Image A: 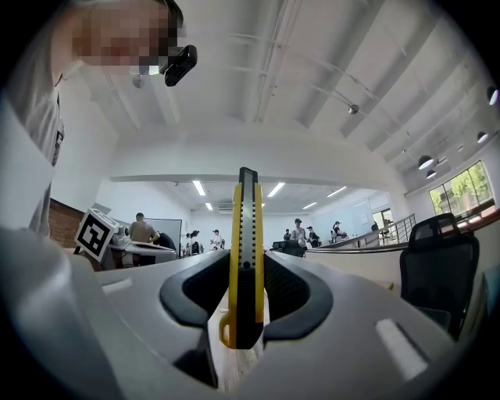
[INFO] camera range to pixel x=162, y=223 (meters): 2.64
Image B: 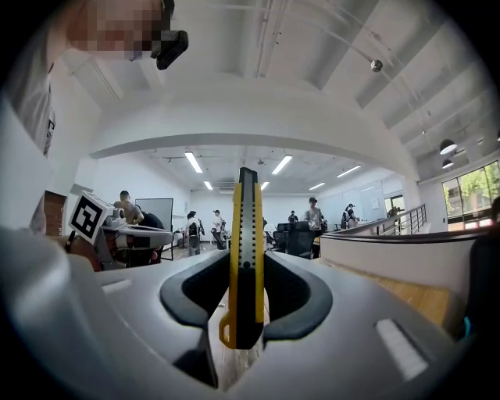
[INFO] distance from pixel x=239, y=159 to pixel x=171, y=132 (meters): 3.20
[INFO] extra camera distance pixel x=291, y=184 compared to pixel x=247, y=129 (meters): 5.15
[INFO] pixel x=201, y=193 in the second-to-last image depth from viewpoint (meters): 4.28
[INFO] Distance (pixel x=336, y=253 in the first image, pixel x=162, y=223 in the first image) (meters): 3.62
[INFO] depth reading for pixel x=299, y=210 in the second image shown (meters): 6.62
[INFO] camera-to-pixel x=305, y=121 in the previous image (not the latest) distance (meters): 2.41
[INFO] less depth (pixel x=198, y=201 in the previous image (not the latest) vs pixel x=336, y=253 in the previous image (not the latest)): pixel x=336, y=253 in the previous image (not the latest)
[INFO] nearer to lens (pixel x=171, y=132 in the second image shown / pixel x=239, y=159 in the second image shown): pixel x=171, y=132 in the second image shown
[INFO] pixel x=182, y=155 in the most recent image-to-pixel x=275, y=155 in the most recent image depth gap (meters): 0.73
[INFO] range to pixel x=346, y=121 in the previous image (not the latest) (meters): 2.43
